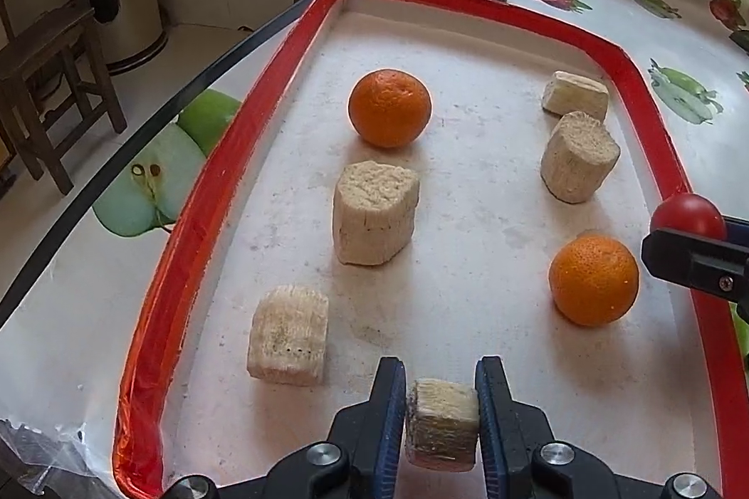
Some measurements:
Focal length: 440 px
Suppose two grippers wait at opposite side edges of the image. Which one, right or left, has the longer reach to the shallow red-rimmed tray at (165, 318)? right
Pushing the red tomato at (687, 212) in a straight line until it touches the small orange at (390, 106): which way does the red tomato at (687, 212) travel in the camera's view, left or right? left
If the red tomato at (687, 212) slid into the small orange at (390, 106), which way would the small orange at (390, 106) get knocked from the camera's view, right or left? left
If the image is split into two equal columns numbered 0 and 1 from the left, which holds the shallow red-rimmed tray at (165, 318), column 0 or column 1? column 0
